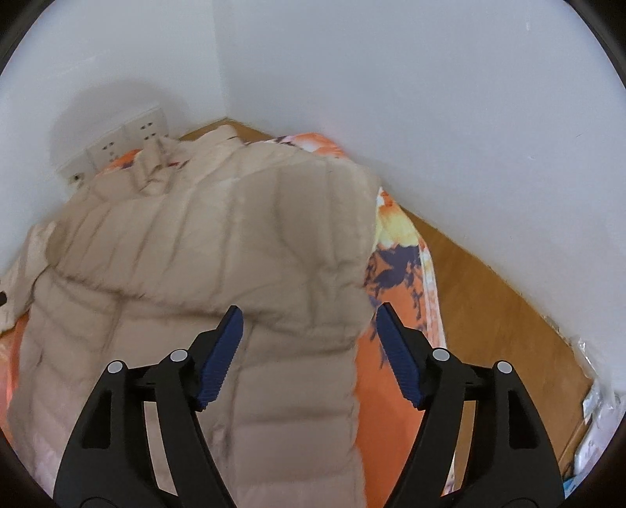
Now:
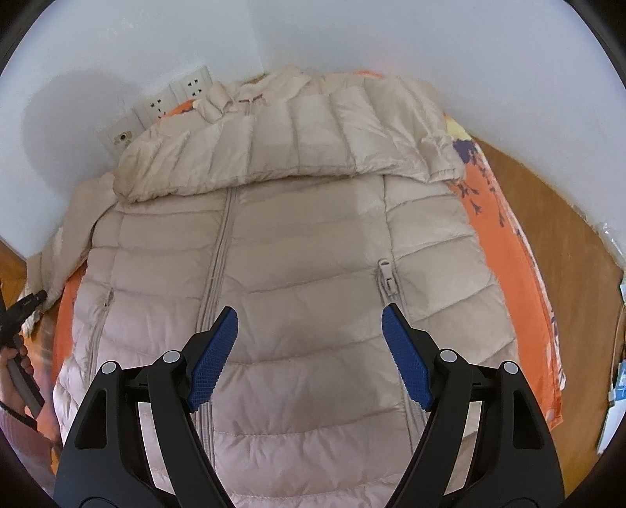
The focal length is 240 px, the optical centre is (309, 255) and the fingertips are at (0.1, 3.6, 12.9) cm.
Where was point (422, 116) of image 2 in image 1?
[330, 232]
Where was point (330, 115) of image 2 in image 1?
[224, 216]
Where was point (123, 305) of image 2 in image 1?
[46, 372]
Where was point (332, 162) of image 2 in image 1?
[196, 297]
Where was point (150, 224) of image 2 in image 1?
[66, 305]
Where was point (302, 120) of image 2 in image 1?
[191, 223]
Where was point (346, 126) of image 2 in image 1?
[233, 239]
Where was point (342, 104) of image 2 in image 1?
[243, 200]
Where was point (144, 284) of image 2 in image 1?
[58, 363]
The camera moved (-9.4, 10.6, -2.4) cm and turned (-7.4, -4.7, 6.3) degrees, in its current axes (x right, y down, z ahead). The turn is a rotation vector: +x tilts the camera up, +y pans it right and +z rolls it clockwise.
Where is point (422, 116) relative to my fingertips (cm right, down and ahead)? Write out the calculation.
Same point in image 1: (330, 232)
Lens distortion: too large to triangulate
Depth by eye ≈ 20.7 cm
Right of the camera ≈ 12.3 cm
Down from the camera ≈ -15.1 cm
Offset = (right, down, depth) - fingertips = (12.3, -15.1, 20.7) - (0.1, 3.6, 12.9) = (12.2, -18.7, 7.8) cm
Between the fingers? no
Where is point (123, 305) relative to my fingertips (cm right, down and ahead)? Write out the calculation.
Same point in image 1: (46, 372)
Lens distortion: too large to triangulate
Depth by eye ≈ 16.4 cm
Right of the camera ≈ -16.7 cm
Down from the camera ≈ 4.5 cm
Offset = (right, down, depth) - fingertips = (-16.7, 4.5, 16.4) - (0.1, 3.6, 12.9) = (-16.8, 0.9, 3.5) cm
Between the fingers? no
